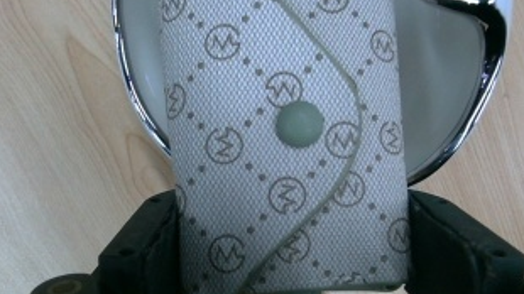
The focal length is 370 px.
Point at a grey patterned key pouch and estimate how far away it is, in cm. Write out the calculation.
Position in the image: (283, 90)
Edge pixels: (172, 157), (402, 141)
Apparent size = √((402 - 172)² + (157 - 141)²) = 231 px
Physical size ≈ 5.4 cm
Distance = focal length × physical size / apparent size = 370 × 5.4 / 231 = 8.6 cm
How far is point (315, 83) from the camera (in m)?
0.082
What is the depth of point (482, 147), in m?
0.231
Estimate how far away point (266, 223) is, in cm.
8.2
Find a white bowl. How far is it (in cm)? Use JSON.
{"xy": [436, 76], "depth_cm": 12.0}
